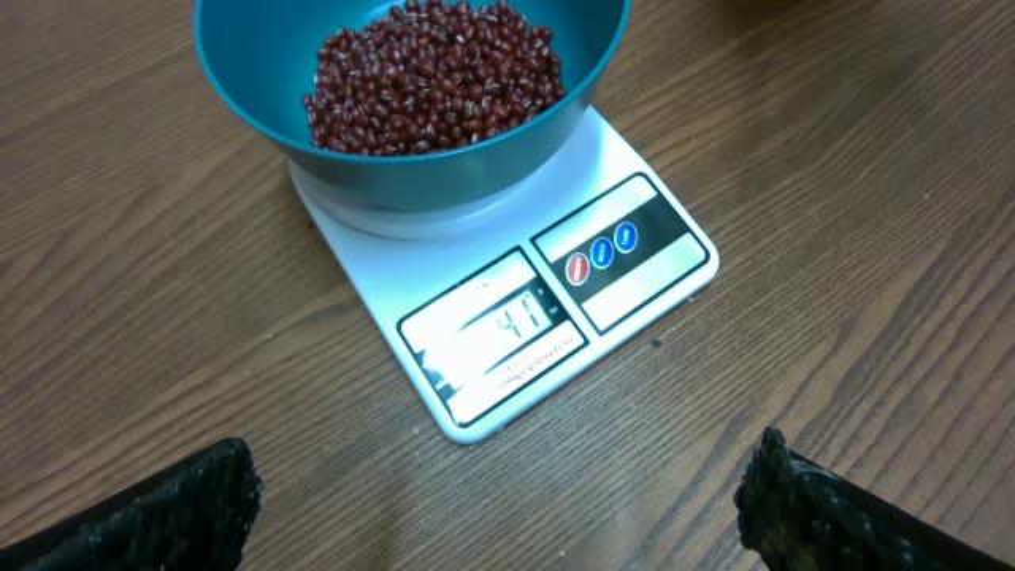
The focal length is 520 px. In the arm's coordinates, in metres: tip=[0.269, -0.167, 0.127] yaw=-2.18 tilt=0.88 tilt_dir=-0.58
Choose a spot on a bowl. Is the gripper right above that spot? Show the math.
Bowl: at (259, 38)
Where the gripper would land: (518, 497)
Offset right in the image ≈ -0.112 m
Offset up in the image ≈ 0.184 m
Image right, in the arm's axes = (cos(yaw), sin(yaw)) = (cos(-2.18), sin(-2.18)) = (-0.572, -0.820)
Image up, in the arm's axes = (-sin(yaw), cos(yaw)) = (0.820, -0.572)
Move = offset right * image right + offset up * image up = -0.112 * (-0.572, -0.820) + 0.184 * (0.820, -0.572) = (0.215, -0.013) m
Target = tip + move = (0.269, -0.167) + (0.215, -0.013) = (0.484, -0.180) m
Distance to move = sqrt(0.215^2 + (-0.013)^2) = 0.215 m
Lined up (within 0.02 m)? 0.215 >= 0.02, so no
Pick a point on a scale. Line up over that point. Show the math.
Scale: at (509, 283)
Where the gripper would land: (518, 497)
Offset right in the image ≈ -0.003 m
Offset up in the image ≈ 0.090 m
Image right, in the arm's axes = (cos(yaw), sin(yaw)) = (cos(-2.18), sin(-2.18)) = (-0.572, -0.820)
Image up, in the arm's axes = (-sin(yaw), cos(yaw)) = (0.820, -0.572)
Move = offset right * image right + offset up * image up = -0.003 * (-0.572, -0.820) + 0.090 * (0.820, -0.572) = (0.076, -0.049) m
Target = tip + move = (0.269, -0.167) + (0.076, -0.049) = (0.345, -0.216) m
Distance to move = sqrt(0.076^2 + (-0.049)^2) = 0.090 m
Lined up already (within 0.02 m)? 0.090 >= 0.02, so no
